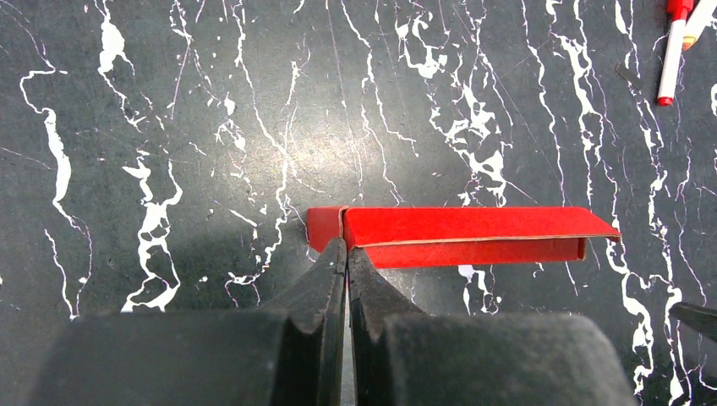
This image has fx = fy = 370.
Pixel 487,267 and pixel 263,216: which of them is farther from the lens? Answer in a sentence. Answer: Between pixel 487,267 and pixel 263,216, the object deeper in the scene is pixel 487,267.
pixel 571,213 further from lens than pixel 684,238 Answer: No
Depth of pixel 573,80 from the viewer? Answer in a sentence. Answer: The camera depth at pixel 573,80 is 281 mm.
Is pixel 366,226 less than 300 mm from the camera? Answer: Yes
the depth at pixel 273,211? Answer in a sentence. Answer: As far as I can tell, pixel 273,211 is 220 mm from the camera.
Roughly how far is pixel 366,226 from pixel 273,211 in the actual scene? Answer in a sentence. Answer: The distance from pixel 366,226 to pixel 273,211 is 93 mm.
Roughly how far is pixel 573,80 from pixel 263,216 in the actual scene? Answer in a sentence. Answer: A straight line from pixel 573,80 to pixel 263,216 would be 256 mm long.
